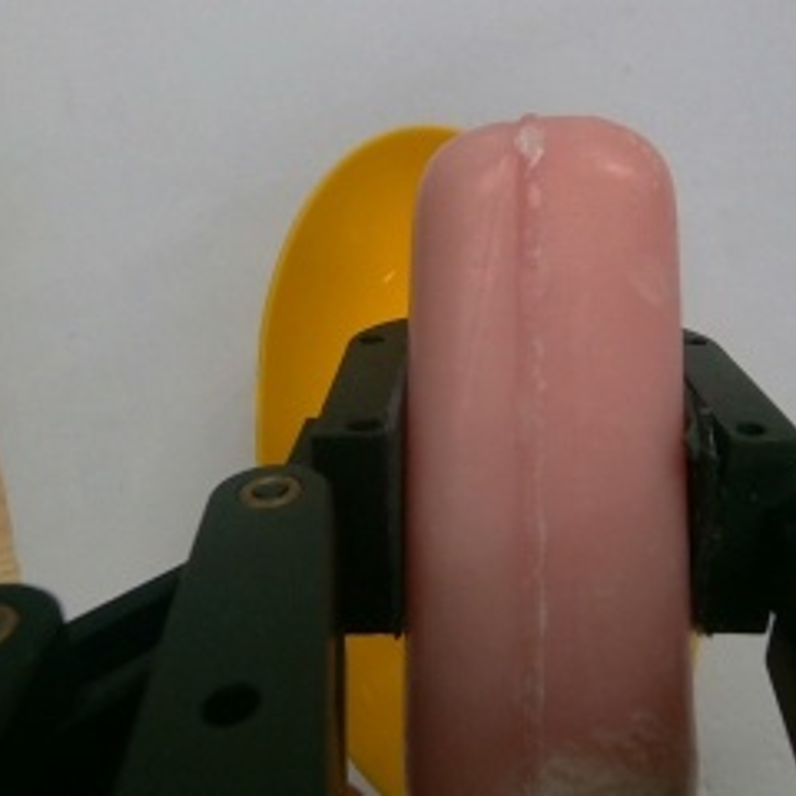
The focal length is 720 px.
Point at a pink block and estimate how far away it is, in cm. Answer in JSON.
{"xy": [545, 465], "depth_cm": 7.8}
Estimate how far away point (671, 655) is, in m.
0.077
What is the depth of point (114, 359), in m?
0.186
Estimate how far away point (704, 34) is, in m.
0.214
